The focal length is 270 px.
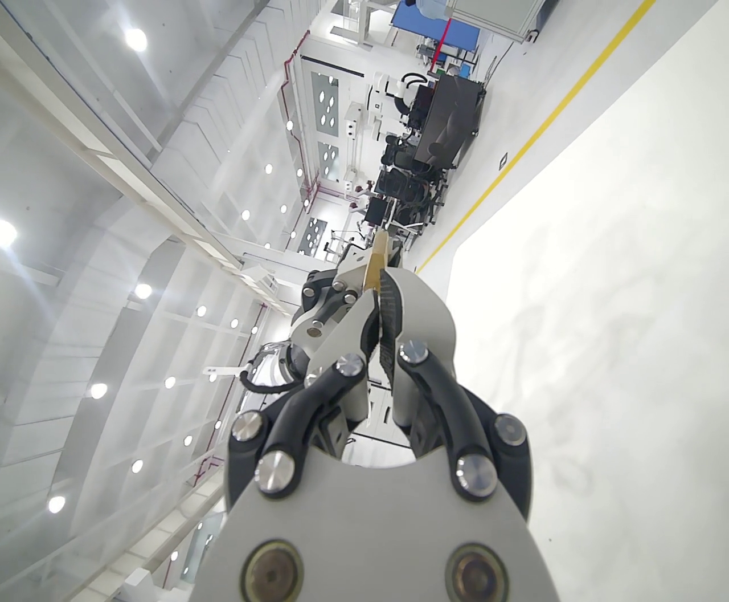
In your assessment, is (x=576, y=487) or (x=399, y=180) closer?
(x=576, y=487)

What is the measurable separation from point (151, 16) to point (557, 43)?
164.41 inches

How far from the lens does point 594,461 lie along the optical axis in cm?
18.6

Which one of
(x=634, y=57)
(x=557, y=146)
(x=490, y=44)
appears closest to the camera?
(x=634, y=57)

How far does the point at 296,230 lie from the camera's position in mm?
6828

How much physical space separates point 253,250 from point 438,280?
147.07 inches

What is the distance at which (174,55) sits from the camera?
3.20m

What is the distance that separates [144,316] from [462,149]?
16.632 feet

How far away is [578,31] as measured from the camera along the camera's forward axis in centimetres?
150.8

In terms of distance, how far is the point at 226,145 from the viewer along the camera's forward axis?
4278 millimetres

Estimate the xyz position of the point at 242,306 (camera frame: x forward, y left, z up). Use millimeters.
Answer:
(6276, 2782, -468)

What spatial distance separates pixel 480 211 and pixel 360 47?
5.21m

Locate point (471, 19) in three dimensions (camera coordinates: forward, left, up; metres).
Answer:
(2.190, -0.952, 2.312)

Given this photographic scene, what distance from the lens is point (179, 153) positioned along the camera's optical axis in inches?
137.70

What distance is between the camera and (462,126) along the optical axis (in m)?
3.35

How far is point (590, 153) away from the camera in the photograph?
0.28 meters

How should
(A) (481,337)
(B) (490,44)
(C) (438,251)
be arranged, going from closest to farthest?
1. (A) (481,337)
2. (C) (438,251)
3. (B) (490,44)

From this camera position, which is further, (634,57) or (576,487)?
(634,57)

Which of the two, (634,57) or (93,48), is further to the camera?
(93,48)

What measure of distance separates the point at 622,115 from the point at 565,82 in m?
1.99

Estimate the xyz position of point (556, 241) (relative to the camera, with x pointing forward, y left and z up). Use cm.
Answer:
(30.6, -22.5, 5.1)

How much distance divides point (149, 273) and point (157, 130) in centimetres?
187.1

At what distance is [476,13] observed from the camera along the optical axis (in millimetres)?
2145
